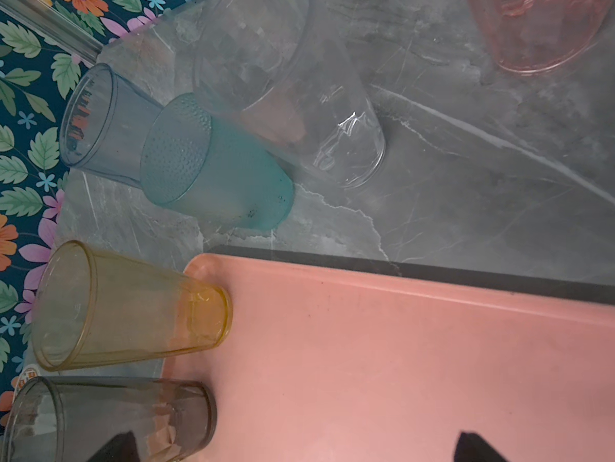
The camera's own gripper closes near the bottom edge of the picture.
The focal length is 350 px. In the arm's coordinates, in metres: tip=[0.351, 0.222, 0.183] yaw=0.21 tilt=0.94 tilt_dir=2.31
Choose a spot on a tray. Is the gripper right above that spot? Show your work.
Tray: at (358, 365)
Going straight down, the gripper lands at: (435, 402)
Offset right in the image ≈ -0.051 m
Offset up in the image ≈ 0.022 m
Image right, in the arm's axes = (cos(yaw), sin(yaw)) = (cos(0.21), sin(0.21)) = (0.978, 0.208)
Image up, in the arm's axes = (-sin(yaw), cos(yaw)) = (-0.208, 0.978)
Move = offset right × image right + offset up × image up = -0.051 × (0.978, 0.208) + 0.022 × (-0.208, 0.978) = (-0.054, 0.011) m
Target = tip + move = (0.351, 0.222) + (-0.054, 0.011) = (0.297, 0.233) m
Length of the move = √((-0.054)² + 0.011²) = 0.055 m
Lined up (within 0.02 m)? 0.055 ≥ 0.02, so no
